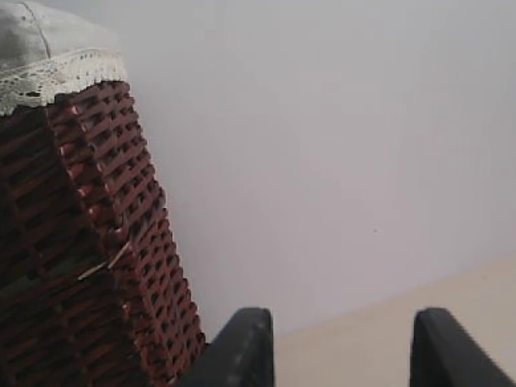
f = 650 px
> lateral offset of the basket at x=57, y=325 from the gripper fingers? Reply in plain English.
In the left-right direction, the basket is displaced from the claw by 182 millimetres left.
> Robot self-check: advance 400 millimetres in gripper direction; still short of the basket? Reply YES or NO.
NO
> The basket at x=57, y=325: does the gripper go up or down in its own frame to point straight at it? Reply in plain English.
In the tool frame, the vertical direction toward the basket at x=57, y=325 is down.
